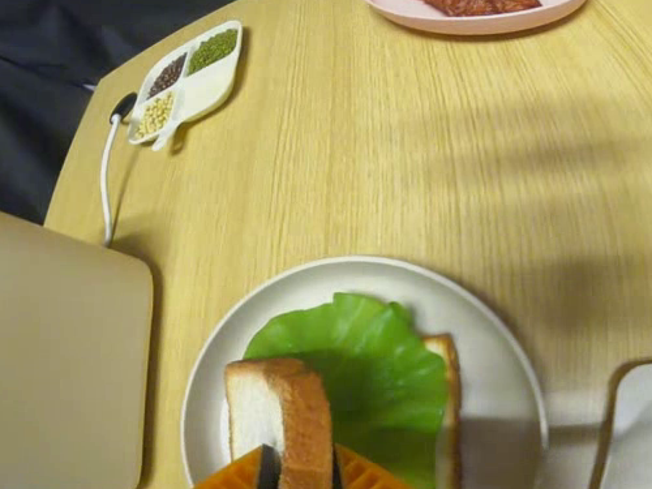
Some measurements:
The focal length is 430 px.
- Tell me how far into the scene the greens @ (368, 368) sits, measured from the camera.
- Looking through the camera, the greens @ (368, 368) is about 0.196 m away.
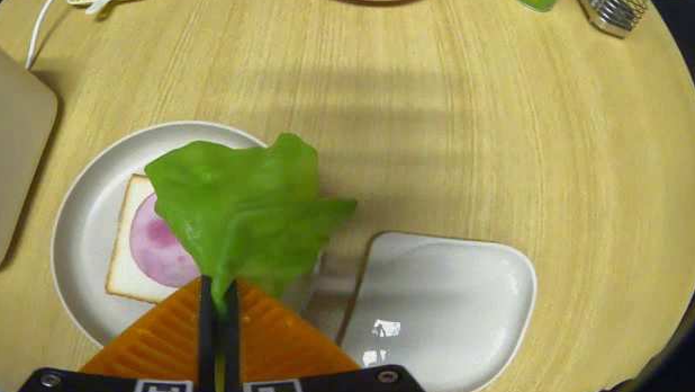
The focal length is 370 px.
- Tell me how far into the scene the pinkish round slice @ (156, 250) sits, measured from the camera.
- Looking through the camera, the pinkish round slice @ (156, 250) is about 0.223 m away.
